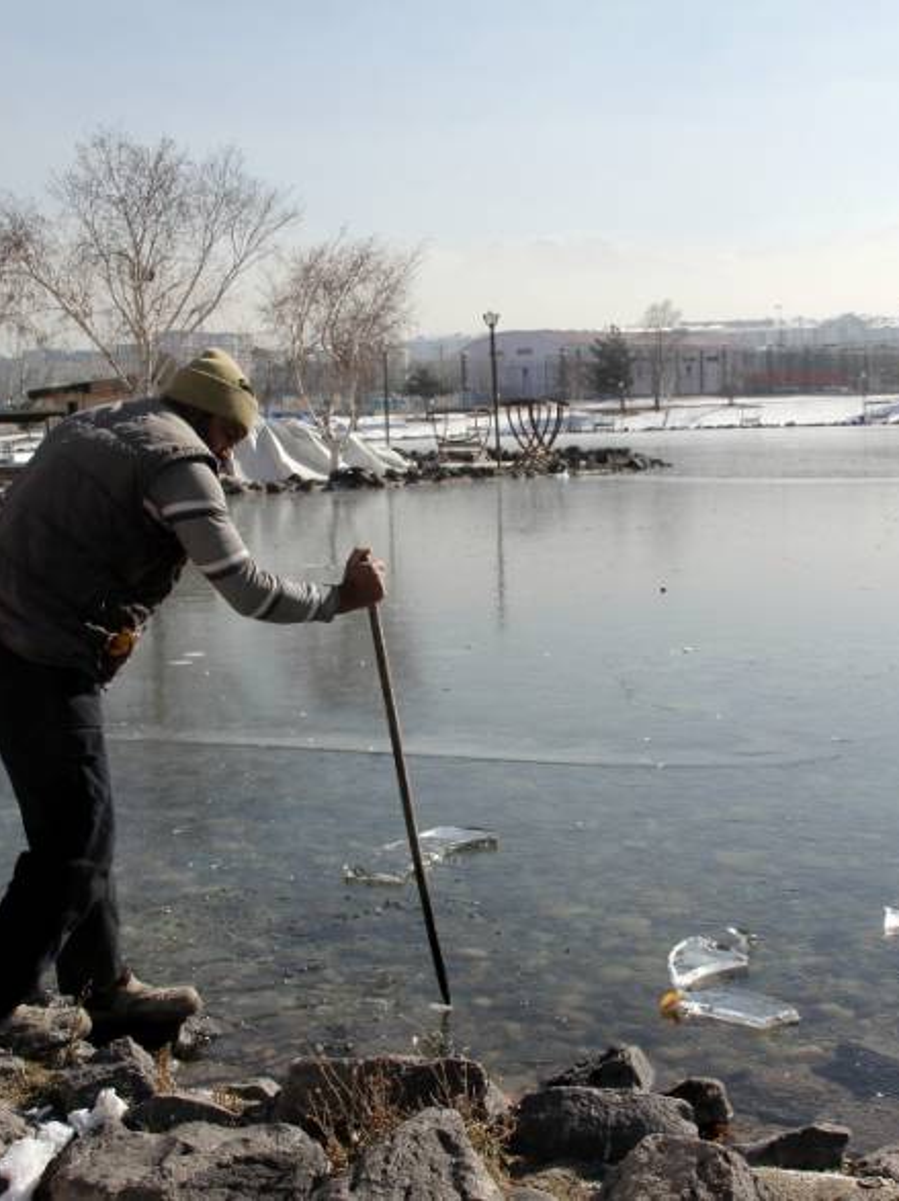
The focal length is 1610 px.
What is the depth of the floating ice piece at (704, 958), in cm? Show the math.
Edges: (666, 967), (751, 946)
Actual span ≈ 24.7 cm
Apparent span = √((751 − 666)² + (967 − 946)²) = 88 px
Distance = focal length × actual span / apparent span = 1610 × 24.7 / 88 = 451.9 cm
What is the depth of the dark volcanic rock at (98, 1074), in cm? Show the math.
Edges: (50, 1085), (158, 1076)
Actual span ≈ 24.1 cm
Apparent span = √((158 − 50)² + (1085 − 1076)²) = 108 px
Distance = focal length × actual span / apparent span = 1610 × 24.1 / 108 = 359.3 cm
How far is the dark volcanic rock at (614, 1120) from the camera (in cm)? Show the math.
Edges: (511, 1126), (696, 1126)
Actual span ≈ 38.0 cm
Apparent span = 696 − 511 = 185 px
Distance = focal length × actual span / apparent span = 1610 × 38.0 / 185 = 330.7 cm
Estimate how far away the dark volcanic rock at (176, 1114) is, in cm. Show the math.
Edges: (126, 1124), (238, 1113)
Actual span ≈ 23.5 cm
Apparent span = √((238 − 126)² + (1124 − 1113)²) = 113 px
Distance = focal length × actual span / apparent span = 1610 × 23.5 / 113 = 334.8 cm
